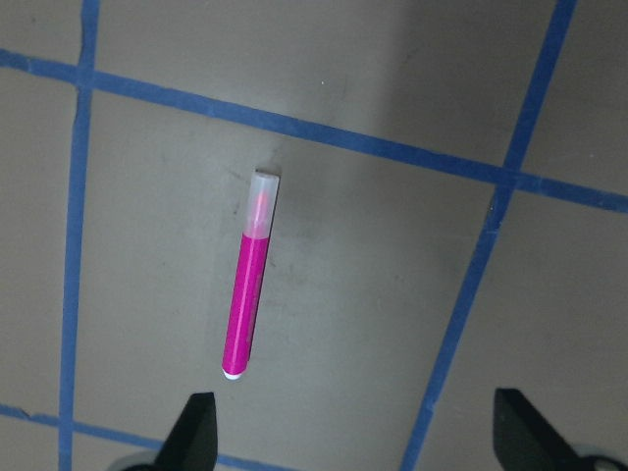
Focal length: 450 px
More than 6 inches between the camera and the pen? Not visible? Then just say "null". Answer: Yes
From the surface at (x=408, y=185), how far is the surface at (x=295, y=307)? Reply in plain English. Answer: A straight line from the surface at (x=408, y=185) to the surface at (x=295, y=307) would be 4.0 inches long.
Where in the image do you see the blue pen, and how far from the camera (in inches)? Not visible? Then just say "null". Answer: null
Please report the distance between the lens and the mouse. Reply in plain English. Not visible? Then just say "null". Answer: null
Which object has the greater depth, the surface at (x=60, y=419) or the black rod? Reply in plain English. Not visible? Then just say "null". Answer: null
